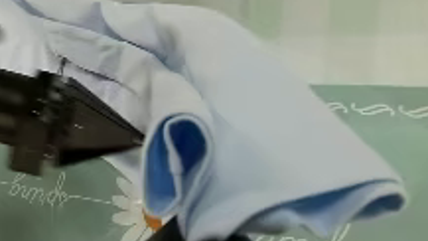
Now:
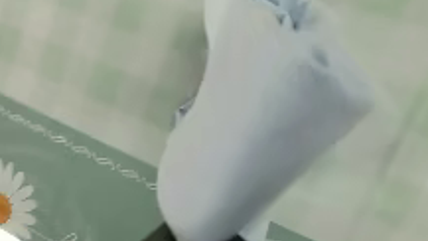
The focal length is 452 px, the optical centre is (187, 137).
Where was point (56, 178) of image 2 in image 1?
out of view
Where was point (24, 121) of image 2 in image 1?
out of view
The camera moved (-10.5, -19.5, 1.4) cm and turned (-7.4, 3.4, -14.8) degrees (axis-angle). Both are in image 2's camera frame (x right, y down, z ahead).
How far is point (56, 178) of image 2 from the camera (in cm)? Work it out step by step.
Same point in image 1: out of view, so can't triangulate
Depth by eye ≈ 53.0 cm
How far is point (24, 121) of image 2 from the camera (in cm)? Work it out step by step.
Same point in image 1: out of view, so can't triangulate
Depth by eye ≈ 54.4 cm
